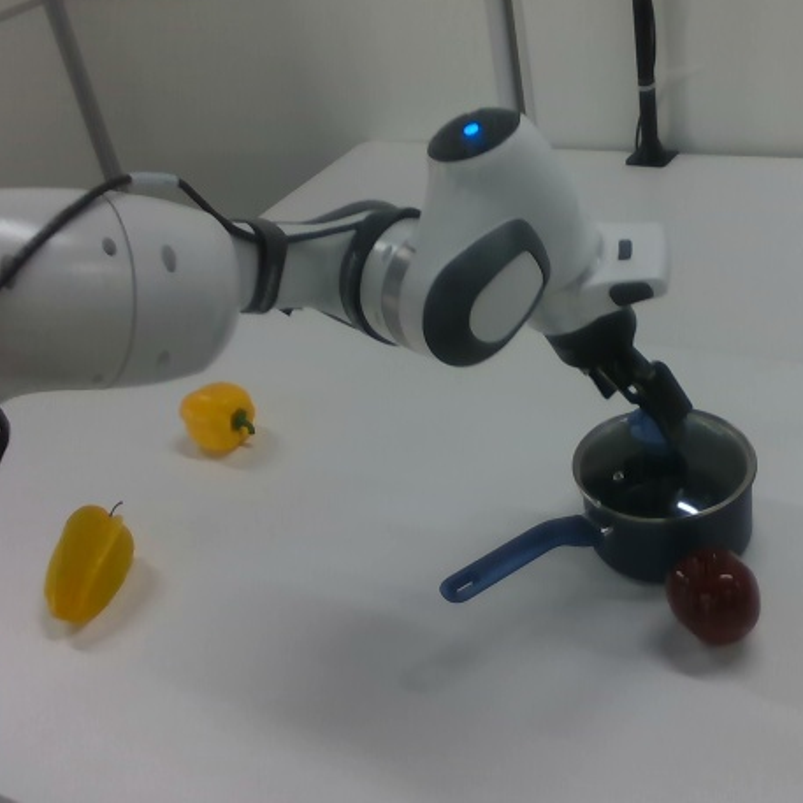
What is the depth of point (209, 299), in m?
0.587
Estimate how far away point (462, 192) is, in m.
0.726
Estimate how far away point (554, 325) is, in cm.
83.2
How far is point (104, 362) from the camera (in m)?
0.565
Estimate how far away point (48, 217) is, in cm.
54.1
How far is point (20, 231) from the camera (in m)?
0.529
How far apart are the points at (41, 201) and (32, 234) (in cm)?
2.7
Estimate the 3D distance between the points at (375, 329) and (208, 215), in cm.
19.2
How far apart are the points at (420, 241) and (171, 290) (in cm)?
21.3
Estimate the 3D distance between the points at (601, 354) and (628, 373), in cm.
3.3
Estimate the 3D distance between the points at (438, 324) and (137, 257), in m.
0.225
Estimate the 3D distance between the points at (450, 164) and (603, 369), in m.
0.255
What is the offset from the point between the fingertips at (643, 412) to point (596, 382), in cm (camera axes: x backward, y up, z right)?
-1.2, 2.7, -4.2
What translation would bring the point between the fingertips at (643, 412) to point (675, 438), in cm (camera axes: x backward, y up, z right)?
4.6, -2.2, 2.1
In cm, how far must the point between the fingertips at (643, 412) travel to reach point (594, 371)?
5.8
